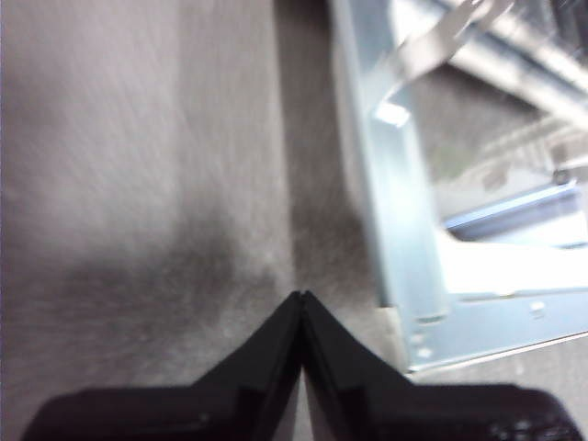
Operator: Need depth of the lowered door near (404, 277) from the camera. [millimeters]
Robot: Around 130 mm.
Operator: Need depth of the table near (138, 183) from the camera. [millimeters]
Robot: Around 145 mm.
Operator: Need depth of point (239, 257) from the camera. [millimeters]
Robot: Around 161 mm.
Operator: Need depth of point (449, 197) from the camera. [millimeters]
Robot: Around 254 mm.
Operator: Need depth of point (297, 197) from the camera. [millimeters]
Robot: Around 185 mm.
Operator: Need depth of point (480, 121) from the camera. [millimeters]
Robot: Around 299 mm.
